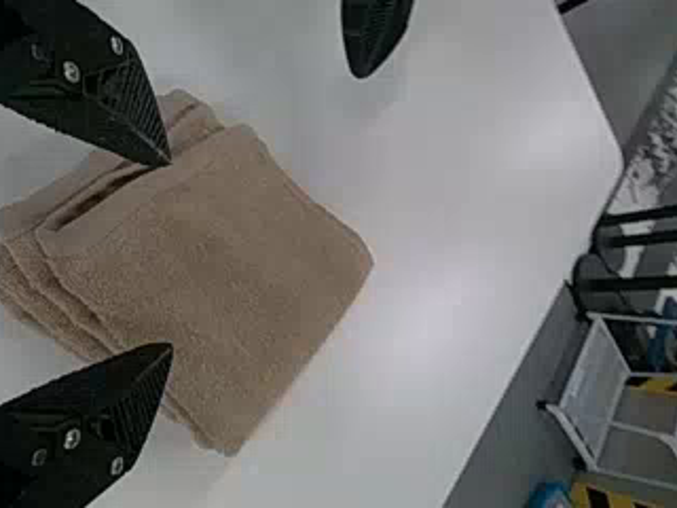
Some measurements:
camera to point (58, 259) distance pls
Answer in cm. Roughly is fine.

About 26 cm.

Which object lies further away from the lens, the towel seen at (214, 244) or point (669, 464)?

Point (669, 464).

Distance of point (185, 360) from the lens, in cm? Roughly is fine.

About 30 cm.

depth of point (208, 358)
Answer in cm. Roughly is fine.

About 31 cm.

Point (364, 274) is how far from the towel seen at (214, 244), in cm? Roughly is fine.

About 14 cm.

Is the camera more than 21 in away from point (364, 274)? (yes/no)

No.

